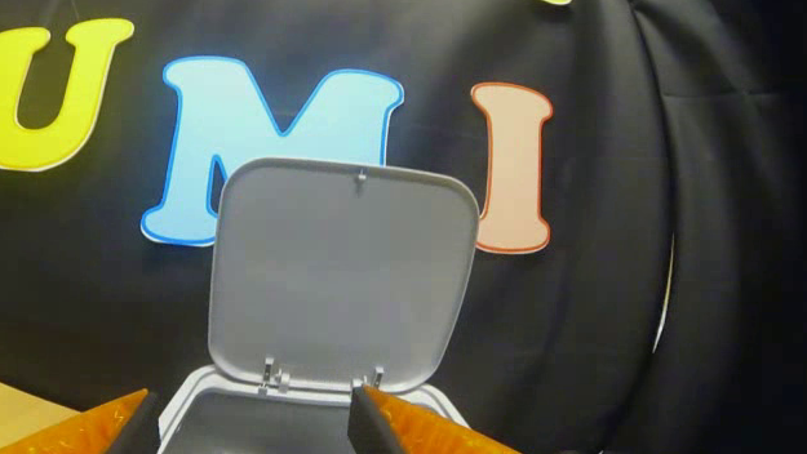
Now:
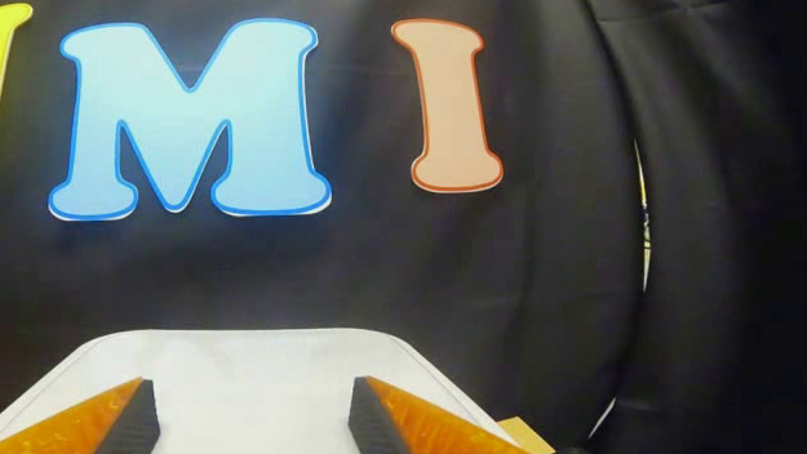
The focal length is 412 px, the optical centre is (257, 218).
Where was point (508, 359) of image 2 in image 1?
[520, 406]
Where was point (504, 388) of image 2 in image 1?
[510, 430]
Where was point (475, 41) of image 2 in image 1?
[546, 109]
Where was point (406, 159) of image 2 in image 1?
[466, 218]
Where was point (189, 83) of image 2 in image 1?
[282, 127]
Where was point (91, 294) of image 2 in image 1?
[166, 307]
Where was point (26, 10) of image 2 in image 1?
[127, 28]
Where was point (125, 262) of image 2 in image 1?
[202, 283]
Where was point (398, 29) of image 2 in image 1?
[477, 91]
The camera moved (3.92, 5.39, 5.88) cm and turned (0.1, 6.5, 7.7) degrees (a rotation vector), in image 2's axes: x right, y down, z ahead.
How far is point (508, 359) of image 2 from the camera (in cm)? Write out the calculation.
In image 1: (520, 406)
Lens distortion: too large to triangulate
Depth ≈ 52.5 cm
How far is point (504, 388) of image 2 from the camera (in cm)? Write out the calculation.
In image 1: (510, 430)
Lens distortion: too large to triangulate
Depth ≈ 52.4 cm
